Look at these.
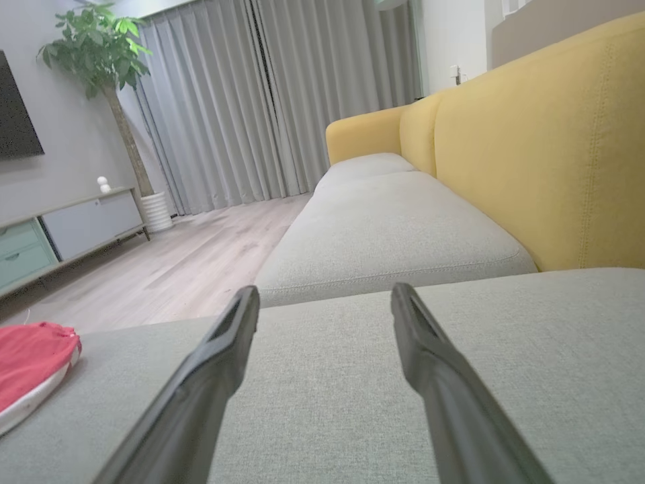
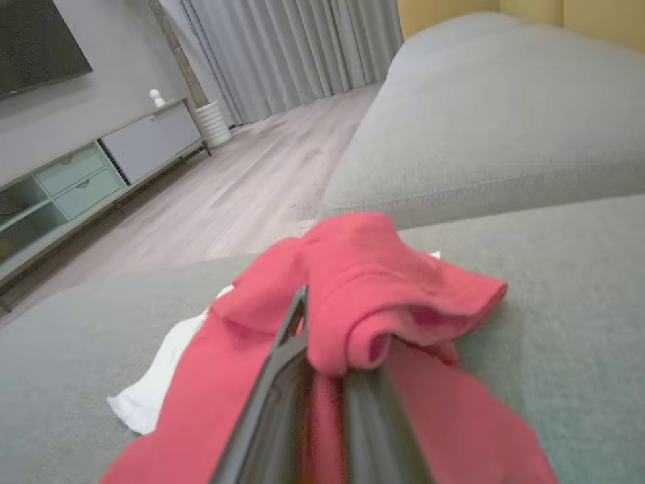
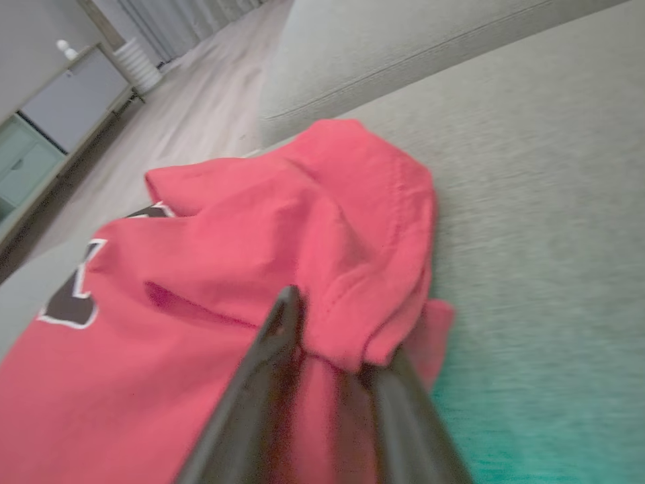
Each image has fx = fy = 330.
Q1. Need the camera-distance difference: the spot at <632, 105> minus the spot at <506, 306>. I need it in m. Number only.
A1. 0.03

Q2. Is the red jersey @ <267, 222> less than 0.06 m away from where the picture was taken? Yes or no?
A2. no

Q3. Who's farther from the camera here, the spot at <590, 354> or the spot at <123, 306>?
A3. spot at <123, 306>

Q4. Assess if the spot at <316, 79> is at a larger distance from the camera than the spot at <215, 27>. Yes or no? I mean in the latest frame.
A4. no

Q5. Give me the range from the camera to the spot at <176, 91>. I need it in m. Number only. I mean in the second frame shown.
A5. 3.09

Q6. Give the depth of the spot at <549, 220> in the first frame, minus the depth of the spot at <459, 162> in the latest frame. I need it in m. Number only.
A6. 0.41

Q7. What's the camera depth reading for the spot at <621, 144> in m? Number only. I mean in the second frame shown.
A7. 0.35

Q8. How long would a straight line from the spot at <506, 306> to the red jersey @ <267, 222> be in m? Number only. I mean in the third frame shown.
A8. 0.09

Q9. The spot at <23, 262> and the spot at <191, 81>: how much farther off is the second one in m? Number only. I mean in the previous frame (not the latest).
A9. 1.43

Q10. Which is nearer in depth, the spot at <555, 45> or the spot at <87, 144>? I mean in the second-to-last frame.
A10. spot at <555, 45>

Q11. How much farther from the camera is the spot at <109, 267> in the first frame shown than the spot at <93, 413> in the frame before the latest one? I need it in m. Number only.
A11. 2.17

